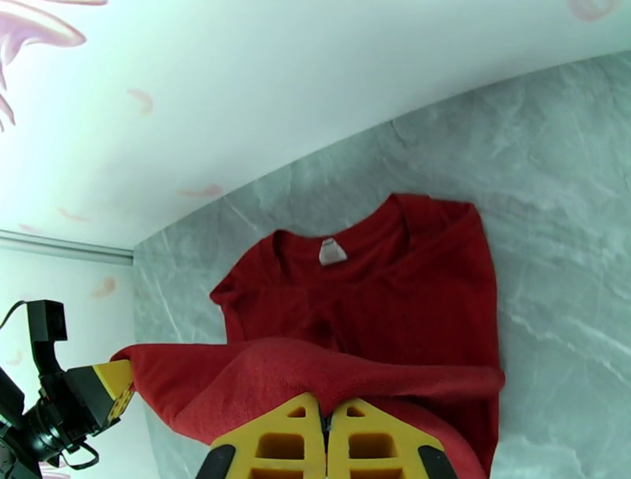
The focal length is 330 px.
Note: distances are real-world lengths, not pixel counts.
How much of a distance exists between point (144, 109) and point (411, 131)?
0.24 meters

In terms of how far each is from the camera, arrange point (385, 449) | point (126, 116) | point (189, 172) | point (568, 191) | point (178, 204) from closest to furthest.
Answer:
point (385, 449), point (568, 191), point (126, 116), point (189, 172), point (178, 204)

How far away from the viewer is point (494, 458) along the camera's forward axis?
195 millimetres

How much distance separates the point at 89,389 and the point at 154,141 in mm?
246

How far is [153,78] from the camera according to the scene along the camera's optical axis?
0.20 metres

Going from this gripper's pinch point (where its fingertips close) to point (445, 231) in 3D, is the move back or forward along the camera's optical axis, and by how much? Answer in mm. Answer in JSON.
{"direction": "forward", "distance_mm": 151}

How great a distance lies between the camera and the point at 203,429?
0.13 meters

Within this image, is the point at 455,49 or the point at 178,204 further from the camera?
the point at 178,204

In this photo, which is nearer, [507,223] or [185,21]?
[185,21]

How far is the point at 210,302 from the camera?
43.6 centimetres

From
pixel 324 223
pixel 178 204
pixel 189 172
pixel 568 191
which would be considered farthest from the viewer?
pixel 178 204

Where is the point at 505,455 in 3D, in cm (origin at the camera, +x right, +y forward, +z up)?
(14.5, 19.0, -17.3)

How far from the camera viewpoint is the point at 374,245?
288 mm

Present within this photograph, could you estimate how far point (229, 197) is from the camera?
43.6cm

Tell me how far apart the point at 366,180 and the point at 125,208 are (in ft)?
1.21

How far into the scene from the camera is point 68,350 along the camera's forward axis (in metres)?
0.52

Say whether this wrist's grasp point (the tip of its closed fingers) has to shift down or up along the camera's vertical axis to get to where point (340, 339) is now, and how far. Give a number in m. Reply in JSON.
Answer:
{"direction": "down", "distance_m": 0.037}

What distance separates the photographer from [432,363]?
0.782 feet

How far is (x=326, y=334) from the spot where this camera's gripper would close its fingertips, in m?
0.21

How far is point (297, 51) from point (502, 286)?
228mm

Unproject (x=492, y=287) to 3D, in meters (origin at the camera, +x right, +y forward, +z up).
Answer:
(0.122, 0.219, -0.033)

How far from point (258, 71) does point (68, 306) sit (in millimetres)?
668

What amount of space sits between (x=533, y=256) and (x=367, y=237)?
145mm

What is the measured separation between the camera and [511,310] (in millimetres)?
215

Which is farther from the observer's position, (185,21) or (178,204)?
(178,204)

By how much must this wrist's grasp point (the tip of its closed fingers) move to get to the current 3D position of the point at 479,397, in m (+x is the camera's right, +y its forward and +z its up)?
(0.107, 0.105, -0.061)

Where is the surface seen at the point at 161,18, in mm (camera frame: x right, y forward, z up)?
(-104, 152, 141)
